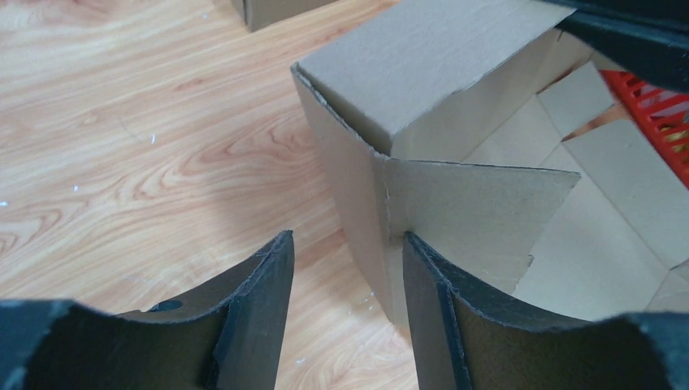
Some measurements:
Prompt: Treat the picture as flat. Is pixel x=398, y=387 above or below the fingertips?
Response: below

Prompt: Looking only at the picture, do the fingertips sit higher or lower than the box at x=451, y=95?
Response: lower

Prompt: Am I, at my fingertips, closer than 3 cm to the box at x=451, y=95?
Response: no

